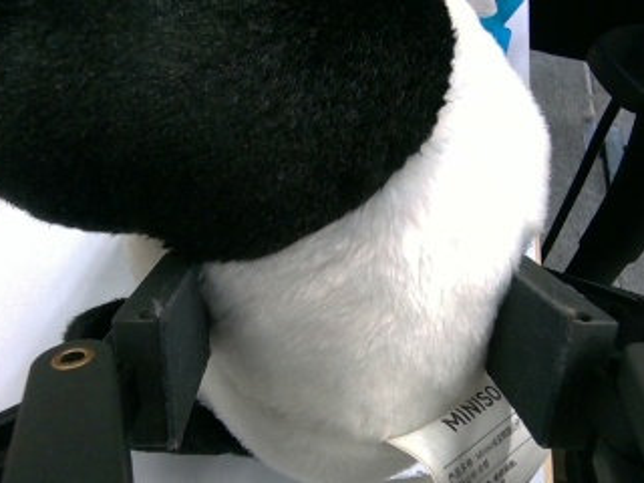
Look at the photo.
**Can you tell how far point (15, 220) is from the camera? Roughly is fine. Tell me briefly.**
23 cm, roughly.

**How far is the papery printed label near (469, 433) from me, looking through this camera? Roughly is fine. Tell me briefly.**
Depth: 9 cm.

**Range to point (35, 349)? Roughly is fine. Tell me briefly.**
About 19 cm from the camera.

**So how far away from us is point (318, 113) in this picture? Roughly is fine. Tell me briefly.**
About 7 cm from the camera.

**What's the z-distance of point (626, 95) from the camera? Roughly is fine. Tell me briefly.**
32 cm.

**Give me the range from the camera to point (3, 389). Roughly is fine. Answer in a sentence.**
Point (3, 389) sits about 18 cm away.

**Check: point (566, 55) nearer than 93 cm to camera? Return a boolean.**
False

